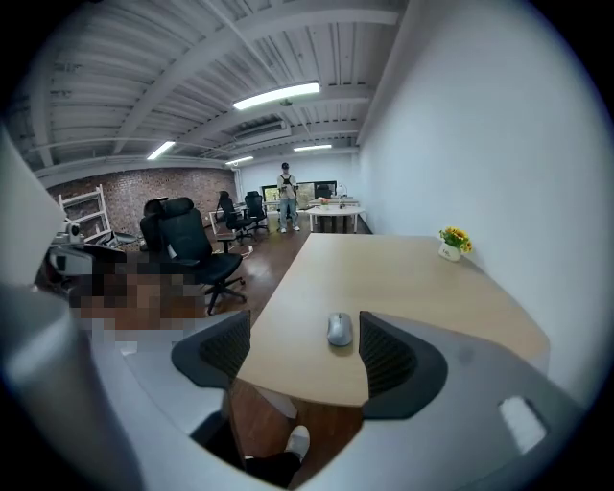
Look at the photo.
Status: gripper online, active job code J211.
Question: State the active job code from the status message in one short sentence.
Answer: The active job code is J211.

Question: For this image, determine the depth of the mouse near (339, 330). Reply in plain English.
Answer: The depth is 1.1 feet.

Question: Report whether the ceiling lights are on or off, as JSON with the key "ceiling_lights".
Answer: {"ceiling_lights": "on"}

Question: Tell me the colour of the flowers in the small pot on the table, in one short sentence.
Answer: The flowers are yellow.

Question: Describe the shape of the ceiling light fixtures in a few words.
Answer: Long, thin and straight

